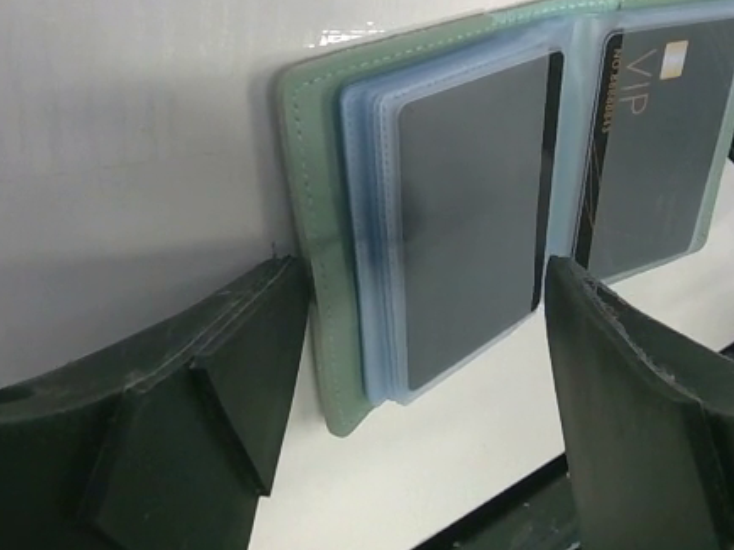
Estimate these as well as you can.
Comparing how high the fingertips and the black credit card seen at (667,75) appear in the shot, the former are lower.
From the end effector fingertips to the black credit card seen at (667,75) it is 97 millimeters.
